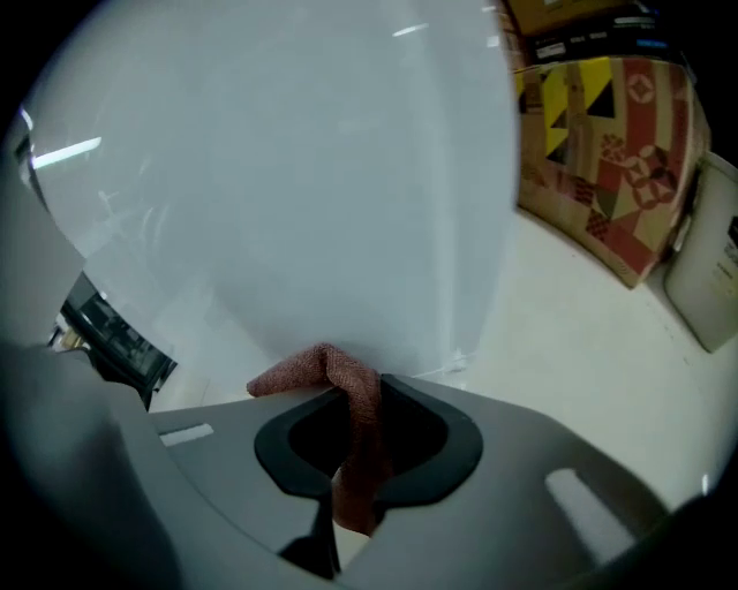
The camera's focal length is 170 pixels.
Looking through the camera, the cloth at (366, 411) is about 8.9cm away.
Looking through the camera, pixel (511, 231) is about 28.6cm away.
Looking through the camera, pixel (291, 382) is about 9.1cm away.
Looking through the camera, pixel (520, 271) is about 22.0cm away.
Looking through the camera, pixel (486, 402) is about 6.3cm away.
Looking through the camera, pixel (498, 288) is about 21.9cm away.
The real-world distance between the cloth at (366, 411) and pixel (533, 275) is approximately 28.6cm.
